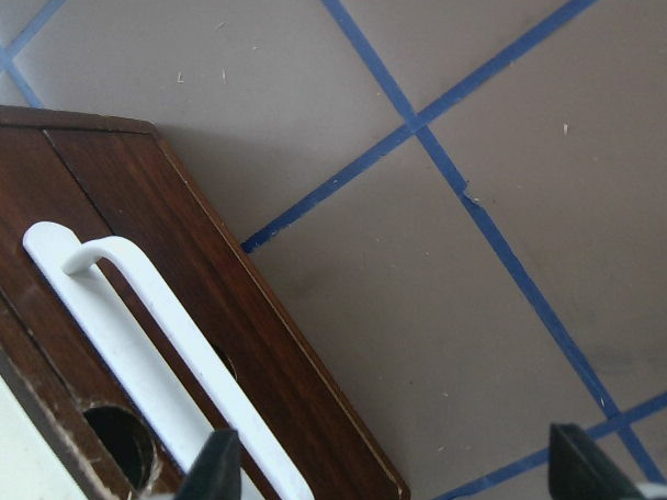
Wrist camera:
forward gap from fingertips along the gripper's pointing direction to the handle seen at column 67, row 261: 7 cm
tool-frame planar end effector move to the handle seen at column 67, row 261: left 14 cm / up 5 cm
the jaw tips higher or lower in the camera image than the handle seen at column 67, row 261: lower
